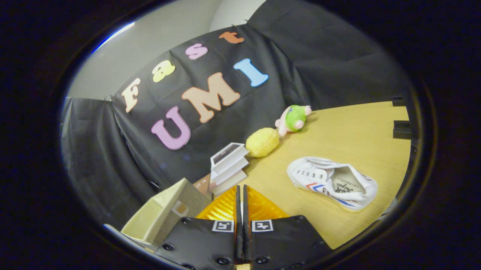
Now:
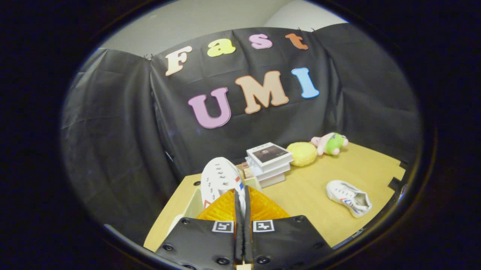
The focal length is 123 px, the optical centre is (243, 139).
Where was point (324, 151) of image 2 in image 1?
[287, 130]
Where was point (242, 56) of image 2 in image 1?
[182, 72]
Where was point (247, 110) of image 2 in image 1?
[202, 120]
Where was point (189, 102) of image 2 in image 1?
[152, 130]
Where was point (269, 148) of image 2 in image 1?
[228, 148]
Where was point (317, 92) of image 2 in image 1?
[266, 76]
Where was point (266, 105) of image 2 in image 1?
[218, 108]
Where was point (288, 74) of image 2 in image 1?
[231, 71]
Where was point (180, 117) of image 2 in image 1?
[149, 146]
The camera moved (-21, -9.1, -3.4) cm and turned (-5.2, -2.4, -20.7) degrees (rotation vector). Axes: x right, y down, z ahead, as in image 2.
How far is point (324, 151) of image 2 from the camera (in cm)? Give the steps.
Same point in image 1: (287, 130)
Lens distortion: too large to triangulate
Depth ≈ 60.4 cm
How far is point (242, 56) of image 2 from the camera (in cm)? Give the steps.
Same point in image 1: (182, 72)
Lens distortion: too large to triangulate
Depth ≈ 80.5 cm
